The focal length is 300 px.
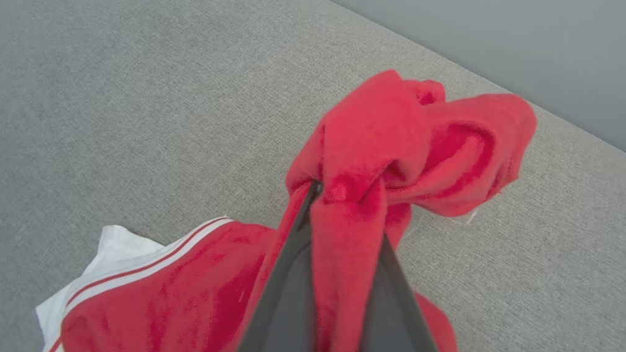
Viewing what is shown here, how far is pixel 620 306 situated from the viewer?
0.631 feet

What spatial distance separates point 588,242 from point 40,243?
0.405 m

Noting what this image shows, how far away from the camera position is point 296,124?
0.250 metres

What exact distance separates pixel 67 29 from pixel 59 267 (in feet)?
0.811

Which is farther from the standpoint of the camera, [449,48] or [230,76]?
[449,48]

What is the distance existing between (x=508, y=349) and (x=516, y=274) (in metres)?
0.048

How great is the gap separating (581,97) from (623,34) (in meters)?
0.103

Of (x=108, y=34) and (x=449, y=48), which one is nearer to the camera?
(x=108, y=34)

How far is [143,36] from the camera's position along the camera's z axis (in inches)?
11.71

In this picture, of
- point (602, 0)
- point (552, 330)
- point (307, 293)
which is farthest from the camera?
point (602, 0)

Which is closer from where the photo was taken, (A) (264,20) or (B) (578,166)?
(B) (578,166)

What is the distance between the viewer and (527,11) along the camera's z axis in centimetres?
35.6

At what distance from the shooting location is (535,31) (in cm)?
36.8

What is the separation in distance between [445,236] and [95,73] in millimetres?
337

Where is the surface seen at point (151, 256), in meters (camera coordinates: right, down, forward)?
(-0.109, 0.054, 0.213)

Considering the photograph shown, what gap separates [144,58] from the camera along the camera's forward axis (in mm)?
286

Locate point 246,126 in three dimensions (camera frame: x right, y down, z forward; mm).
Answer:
(-55, -41, 252)

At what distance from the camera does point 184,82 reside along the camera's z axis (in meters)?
0.272

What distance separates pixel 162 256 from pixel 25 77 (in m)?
0.249

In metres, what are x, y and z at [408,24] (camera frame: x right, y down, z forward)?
(0.166, -0.262, 0.502)

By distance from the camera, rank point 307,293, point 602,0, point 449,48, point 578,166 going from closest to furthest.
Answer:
1. point 307,293
2. point 578,166
3. point 602,0
4. point 449,48

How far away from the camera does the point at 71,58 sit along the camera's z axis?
29.4cm

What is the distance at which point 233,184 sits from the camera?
0.765 ft
